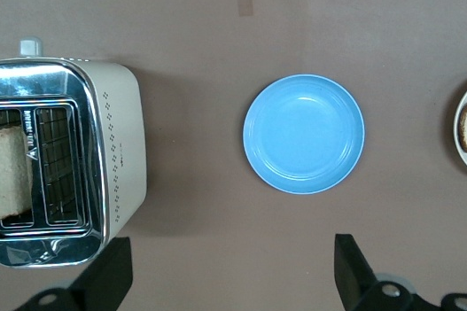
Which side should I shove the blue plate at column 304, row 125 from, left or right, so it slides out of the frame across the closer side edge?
Left.
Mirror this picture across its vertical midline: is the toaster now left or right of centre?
Right.
